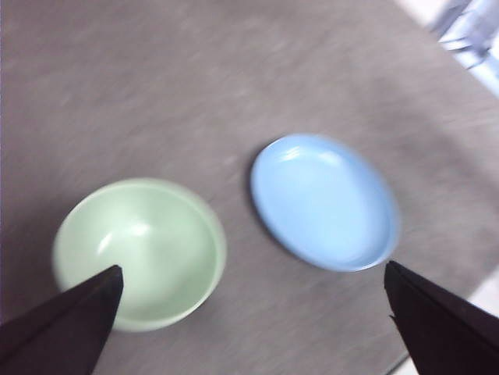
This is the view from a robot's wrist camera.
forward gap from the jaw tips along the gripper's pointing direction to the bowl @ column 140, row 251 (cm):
20.4
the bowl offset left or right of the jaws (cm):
left: 11.5
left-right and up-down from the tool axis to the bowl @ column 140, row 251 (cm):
left: 11.5; down: 11.2
